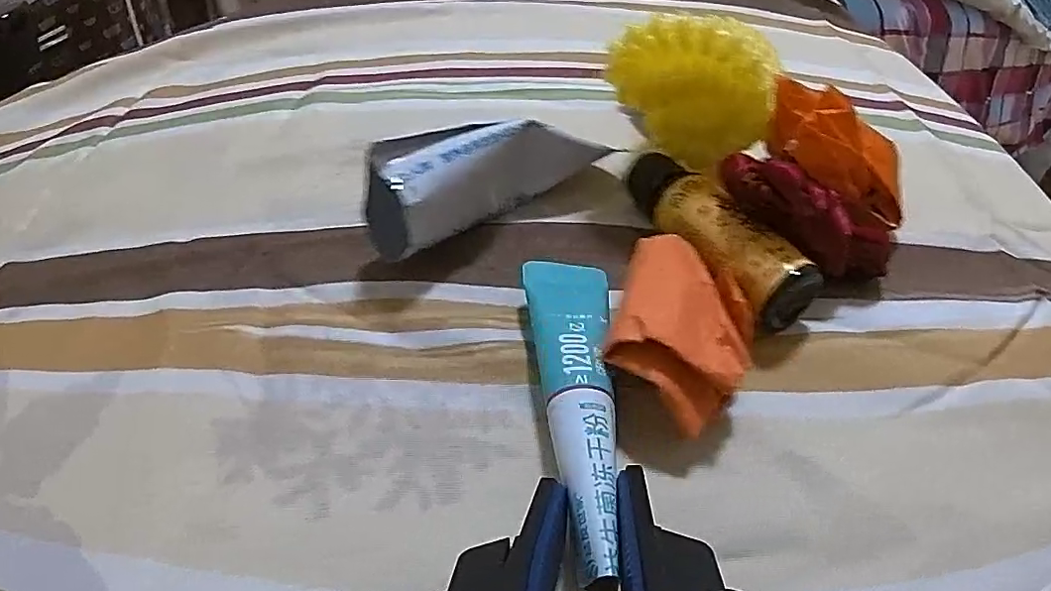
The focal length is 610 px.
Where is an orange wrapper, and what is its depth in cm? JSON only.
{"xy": [679, 342], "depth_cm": 14.0}
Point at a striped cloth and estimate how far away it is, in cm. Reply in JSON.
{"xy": [83, 372], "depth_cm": 14.6}
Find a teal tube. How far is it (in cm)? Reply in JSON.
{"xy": [577, 412], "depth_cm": 13.0}
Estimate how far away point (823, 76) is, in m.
0.294
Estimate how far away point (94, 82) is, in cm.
28.4
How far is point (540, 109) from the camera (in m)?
0.247
